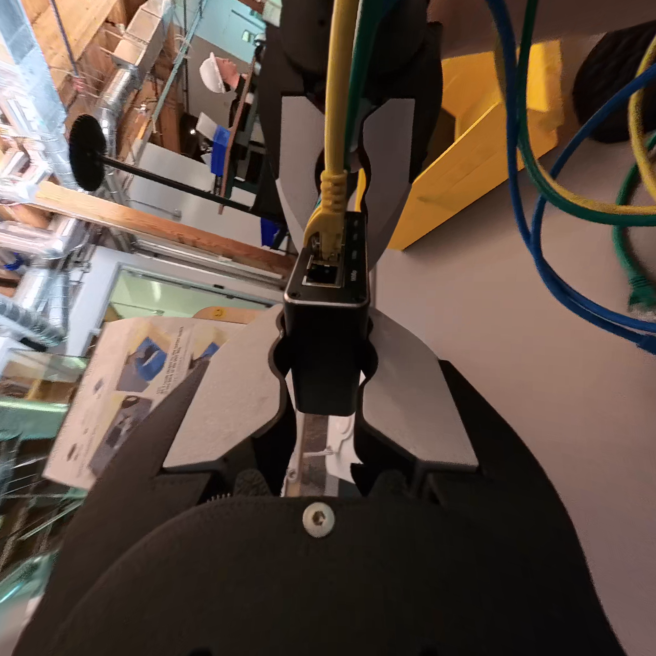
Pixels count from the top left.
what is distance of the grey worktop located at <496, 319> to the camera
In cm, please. ~31.8 centimetres
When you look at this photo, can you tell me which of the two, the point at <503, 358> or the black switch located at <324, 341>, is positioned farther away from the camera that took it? the point at <503, 358>
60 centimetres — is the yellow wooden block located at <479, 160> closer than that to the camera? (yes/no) yes
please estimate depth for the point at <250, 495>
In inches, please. ~2.2 inches
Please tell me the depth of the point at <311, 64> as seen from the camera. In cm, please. ~13.9 centimetres
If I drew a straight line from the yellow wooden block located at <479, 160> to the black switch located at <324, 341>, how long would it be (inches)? ~13.5 inches
